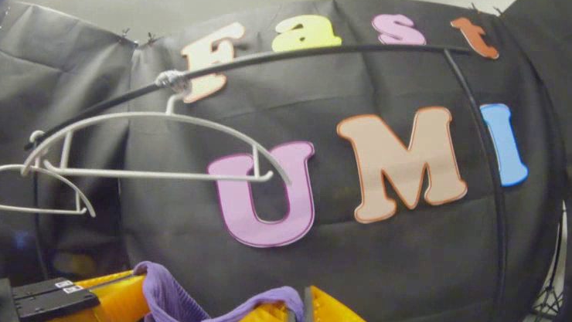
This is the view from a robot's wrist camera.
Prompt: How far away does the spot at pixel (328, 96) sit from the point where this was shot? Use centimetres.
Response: 67.3

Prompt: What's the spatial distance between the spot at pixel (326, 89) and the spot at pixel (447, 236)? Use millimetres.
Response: 579

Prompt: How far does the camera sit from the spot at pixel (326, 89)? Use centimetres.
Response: 68.3

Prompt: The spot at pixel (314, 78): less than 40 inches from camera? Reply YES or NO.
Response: YES

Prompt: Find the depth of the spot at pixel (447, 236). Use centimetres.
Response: 53.3

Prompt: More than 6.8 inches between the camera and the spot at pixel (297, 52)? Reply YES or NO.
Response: YES

